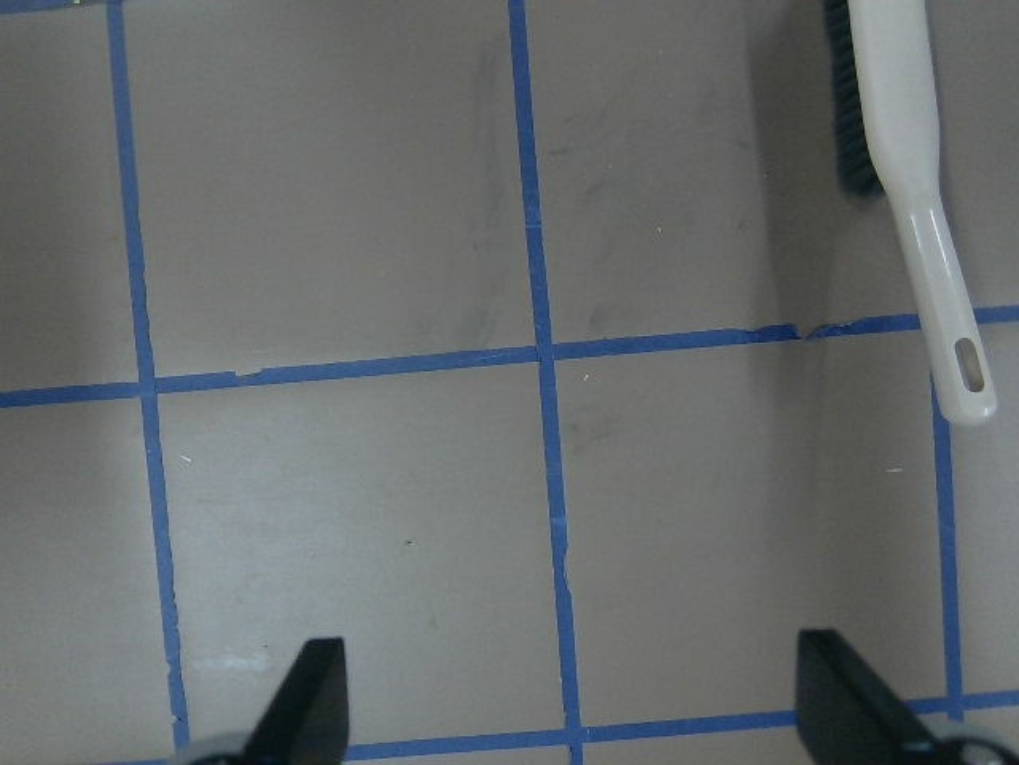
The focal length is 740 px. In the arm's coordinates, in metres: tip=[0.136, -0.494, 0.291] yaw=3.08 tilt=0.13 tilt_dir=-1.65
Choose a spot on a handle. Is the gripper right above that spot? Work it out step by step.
Handle: at (964, 386)
Where the gripper would land: (537, 492)
Gap right in the image ≈ 0.209 m
Gap up in the image ≈ 0.058 m
Image right, in the arm's axes = (cos(yaw), sin(yaw)) = (cos(3.08), sin(3.08)) = (-0.998, 0.062)
Image up, in the arm's axes = (-sin(yaw), cos(yaw)) = (-0.062, -0.998)
Move = gap right · image right + gap up · image up = 0.209 · (-0.998, 0.062) + 0.058 · (-0.062, -0.998) = (-0.212, -0.045) m
Target = tip + move = (0.136, -0.494) + (-0.212, -0.045) = (-0.076, -0.539) m
Distance to move = √((-0.212)² + (-0.045)²) = 0.217 m
Lined up (within 0.02 m)? 0.217 ≥ 0.02, so no
